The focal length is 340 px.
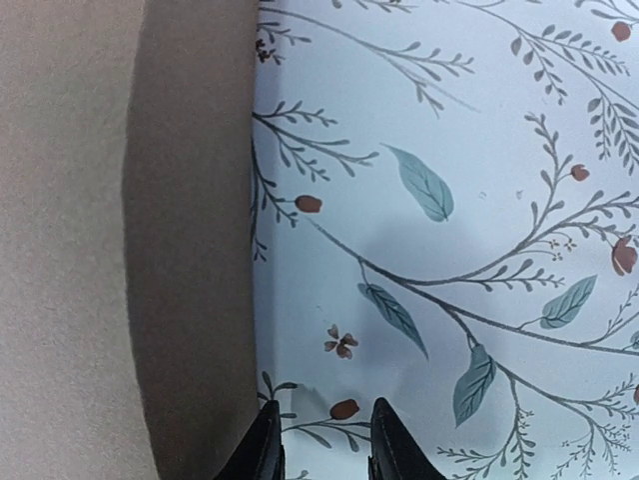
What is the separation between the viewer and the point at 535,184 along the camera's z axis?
0.087m

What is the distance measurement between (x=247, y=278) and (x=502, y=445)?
0.106m

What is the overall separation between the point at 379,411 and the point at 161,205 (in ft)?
0.239

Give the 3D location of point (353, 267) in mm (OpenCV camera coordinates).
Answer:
(10, 9, 102)

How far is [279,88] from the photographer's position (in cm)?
10.3

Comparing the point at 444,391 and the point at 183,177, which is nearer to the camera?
the point at 183,177

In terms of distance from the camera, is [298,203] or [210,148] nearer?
[210,148]

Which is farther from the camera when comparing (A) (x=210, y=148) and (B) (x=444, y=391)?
(B) (x=444, y=391)

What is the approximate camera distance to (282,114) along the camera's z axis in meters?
0.103

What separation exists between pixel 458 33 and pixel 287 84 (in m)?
0.058

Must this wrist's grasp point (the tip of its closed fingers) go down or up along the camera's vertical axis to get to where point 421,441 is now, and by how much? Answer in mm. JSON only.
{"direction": "down", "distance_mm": 18}

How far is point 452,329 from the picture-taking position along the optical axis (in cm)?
9.6

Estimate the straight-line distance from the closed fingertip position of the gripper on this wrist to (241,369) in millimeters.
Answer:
29

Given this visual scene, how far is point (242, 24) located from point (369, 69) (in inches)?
1.61

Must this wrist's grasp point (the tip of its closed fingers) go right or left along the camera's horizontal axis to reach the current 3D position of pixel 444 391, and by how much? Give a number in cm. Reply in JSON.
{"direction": "right", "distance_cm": 3.9}

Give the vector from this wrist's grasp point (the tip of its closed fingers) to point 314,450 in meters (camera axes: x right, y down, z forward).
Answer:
(-0.004, 0.026, 0.017)

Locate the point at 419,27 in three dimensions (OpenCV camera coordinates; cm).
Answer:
(3.1, -6.6, 9.1)

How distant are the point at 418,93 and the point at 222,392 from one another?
0.101 m

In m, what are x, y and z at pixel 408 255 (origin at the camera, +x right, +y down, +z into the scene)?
(0.026, 0.005, 0.098)

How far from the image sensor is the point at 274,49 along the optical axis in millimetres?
102

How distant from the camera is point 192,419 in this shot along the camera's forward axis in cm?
6.4

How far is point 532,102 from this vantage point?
0.085 meters

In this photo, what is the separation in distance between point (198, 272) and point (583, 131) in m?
0.116

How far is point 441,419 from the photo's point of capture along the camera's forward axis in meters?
0.098

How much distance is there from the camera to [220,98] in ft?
0.244
